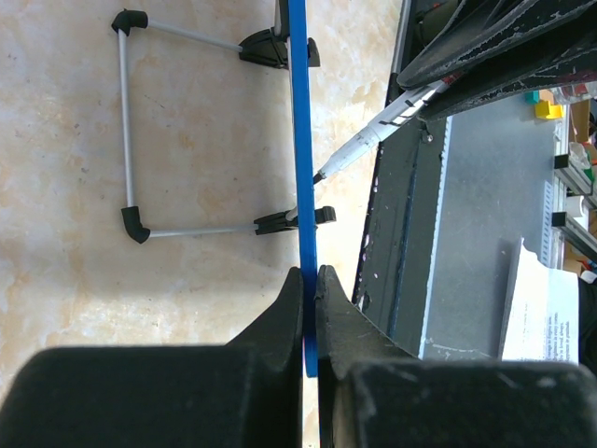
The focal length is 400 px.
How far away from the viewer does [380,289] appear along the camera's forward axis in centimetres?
43.5

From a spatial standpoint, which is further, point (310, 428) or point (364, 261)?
point (364, 261)

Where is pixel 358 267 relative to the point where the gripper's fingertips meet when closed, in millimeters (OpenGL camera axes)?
(57, -26, -268)

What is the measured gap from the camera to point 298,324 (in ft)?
0.304

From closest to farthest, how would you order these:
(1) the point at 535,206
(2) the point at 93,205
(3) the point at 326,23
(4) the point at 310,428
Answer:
(4) the point at 310,428 → (2) the point at 93,205 → (3) the point at 326,23 → (1) the point at 535,206

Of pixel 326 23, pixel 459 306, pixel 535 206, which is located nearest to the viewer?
pixel 326 23

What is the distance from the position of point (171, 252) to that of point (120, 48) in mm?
144

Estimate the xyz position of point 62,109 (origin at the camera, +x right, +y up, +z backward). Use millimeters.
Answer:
(-147, 71, -255)

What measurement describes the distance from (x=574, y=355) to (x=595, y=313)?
0.405 m

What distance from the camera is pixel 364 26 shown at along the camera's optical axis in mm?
450

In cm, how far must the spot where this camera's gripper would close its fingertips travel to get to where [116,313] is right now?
17.6

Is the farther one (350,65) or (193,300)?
(350,65)

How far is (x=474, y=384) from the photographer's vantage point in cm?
3.2

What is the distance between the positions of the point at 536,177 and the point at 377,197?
469 mm

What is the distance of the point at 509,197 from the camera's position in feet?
2.145

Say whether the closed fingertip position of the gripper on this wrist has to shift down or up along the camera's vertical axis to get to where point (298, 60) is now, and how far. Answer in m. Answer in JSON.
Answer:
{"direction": "up", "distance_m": 0.076}

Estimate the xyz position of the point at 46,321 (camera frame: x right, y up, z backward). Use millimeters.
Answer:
(-149, -58, -242)

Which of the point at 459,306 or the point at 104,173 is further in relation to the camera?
the point at 459,306

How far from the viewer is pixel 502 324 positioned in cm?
60.6

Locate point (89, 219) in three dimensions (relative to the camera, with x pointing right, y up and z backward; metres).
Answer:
(-0.133, 0.003, -0.260)

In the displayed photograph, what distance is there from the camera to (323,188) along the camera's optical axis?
39.3cm

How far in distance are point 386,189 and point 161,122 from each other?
25.6 cm

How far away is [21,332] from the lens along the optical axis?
234 mm

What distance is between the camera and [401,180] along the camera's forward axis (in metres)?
0.470

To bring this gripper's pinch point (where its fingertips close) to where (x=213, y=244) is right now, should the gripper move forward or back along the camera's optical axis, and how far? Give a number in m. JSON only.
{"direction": "forward", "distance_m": 0.165}

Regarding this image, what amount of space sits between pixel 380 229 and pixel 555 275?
1.586 feet

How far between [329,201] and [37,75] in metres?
0.251
